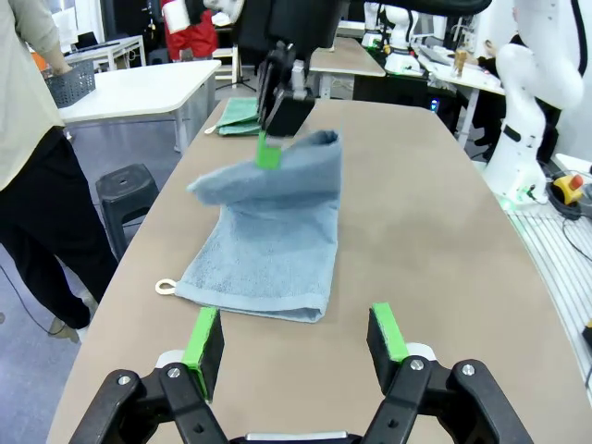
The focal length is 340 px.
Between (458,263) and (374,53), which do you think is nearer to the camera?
(458,263)

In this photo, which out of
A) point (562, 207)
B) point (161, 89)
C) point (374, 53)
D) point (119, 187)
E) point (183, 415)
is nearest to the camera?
point (183, 415)

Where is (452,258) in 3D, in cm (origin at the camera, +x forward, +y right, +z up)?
(42.8, 21.8, -4.2)

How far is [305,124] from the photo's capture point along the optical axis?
2.430 ft

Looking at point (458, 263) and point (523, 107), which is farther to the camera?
point (523, 107)

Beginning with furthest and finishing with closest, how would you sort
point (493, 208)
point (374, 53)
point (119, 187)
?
point (374, 53)
point (119, 187)
point (493, 208)

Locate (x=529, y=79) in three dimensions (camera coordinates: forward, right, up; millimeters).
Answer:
(586, 544, 345)

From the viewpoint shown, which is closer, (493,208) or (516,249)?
(516,249)

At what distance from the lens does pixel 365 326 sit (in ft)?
1.149

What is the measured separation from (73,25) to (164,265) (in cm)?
333.3

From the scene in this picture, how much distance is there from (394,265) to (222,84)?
3.688m

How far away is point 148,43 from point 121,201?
10.439ft

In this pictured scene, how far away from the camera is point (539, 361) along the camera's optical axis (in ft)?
0.981

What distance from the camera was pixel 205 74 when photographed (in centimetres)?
111.9

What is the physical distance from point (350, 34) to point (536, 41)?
292.4cm

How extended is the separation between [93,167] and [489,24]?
3886mm

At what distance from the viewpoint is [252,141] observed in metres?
0.668

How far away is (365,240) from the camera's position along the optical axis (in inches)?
17.89

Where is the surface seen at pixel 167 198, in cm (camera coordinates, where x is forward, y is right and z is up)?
(51.9, -20.6, 4.8)

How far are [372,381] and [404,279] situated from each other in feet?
0.479

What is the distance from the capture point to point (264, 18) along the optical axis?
237mm

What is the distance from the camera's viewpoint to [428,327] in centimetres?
34.6

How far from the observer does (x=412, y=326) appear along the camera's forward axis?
0.348m
